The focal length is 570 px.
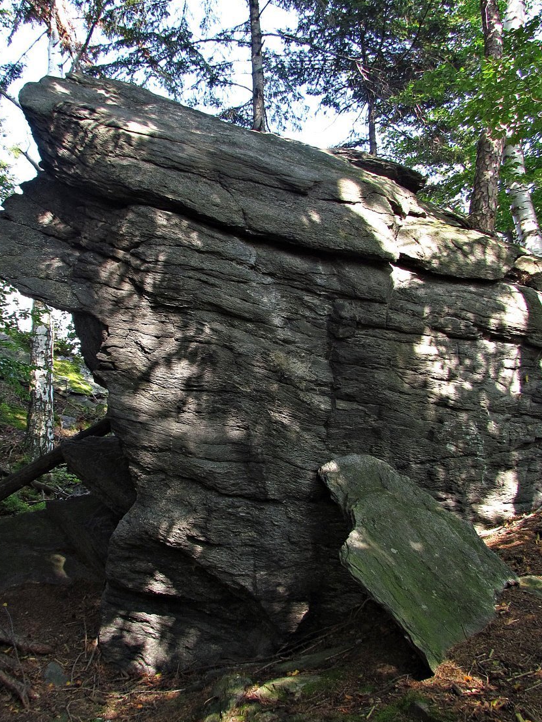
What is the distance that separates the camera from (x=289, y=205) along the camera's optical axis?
6.85 meters

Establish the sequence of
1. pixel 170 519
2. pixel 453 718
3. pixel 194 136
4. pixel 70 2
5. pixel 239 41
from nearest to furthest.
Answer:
pixel 453 718 → pixel 170 519 → pixel 194 136 → pixel 70 2 → pixel 239 41

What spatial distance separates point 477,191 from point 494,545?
641 cm

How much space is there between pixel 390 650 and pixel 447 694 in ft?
2.67

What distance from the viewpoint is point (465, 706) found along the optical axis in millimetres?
3974

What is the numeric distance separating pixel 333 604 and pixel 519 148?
11612 millimetres

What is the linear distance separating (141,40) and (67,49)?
7.18 ft

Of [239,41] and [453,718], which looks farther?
[239,41]

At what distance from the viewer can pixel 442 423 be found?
7.21 meters

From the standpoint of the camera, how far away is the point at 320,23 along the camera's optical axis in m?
15.2

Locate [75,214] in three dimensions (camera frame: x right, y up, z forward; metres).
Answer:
(-2.29, 1.71, 6.58)

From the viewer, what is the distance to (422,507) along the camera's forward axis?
19.8 feet

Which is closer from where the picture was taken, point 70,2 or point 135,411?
point 135,411

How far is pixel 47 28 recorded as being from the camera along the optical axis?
12.1m

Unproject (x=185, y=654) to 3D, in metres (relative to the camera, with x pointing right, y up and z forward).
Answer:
(-0.93, -3.17, 6.06)

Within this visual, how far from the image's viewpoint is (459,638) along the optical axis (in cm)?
467

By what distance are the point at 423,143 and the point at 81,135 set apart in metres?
12.0

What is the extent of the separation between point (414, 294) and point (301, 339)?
178cm

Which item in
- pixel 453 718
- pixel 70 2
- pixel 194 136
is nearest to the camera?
pixel 453 718

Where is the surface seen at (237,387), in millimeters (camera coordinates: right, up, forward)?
(-370, -287, 6121)

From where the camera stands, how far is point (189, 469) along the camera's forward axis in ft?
19.6

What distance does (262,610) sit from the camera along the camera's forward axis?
19.8 ft
